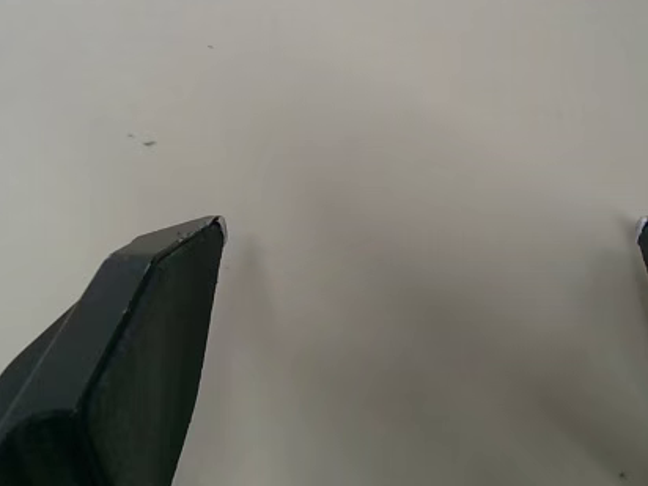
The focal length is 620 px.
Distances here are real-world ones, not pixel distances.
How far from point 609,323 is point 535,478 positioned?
0.089 ft

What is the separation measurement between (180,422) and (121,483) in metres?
0.014

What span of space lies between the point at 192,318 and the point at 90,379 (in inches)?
0.99

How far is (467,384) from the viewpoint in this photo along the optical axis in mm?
99

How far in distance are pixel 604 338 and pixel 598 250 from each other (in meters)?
0.015

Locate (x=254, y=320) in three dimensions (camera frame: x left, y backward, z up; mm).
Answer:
(12, -110, -13)

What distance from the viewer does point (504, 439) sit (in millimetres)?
95

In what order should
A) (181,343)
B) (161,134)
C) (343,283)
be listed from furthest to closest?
(161,134) → (343,283) → (181,343)

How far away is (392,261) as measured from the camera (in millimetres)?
111

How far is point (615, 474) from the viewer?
8.9cm

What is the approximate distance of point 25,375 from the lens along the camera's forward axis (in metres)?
0.068

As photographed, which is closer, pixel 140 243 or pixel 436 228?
pixel 140 243

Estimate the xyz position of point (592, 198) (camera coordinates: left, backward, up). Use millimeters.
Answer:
(-47, -106, 8)

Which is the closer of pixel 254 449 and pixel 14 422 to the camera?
pixel 14 422

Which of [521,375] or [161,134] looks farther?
[161,134]

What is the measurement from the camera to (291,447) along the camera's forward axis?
97 millimetres

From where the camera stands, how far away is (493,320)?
10.3 cm

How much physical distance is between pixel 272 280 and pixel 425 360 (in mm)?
31

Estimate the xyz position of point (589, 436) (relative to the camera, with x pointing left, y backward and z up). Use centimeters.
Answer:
(-4.0, -9.2, -2.9)

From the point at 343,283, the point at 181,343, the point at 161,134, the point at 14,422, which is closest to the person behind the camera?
the point at 14,422

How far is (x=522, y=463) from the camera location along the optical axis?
0.093m

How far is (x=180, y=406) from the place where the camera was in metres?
0.083
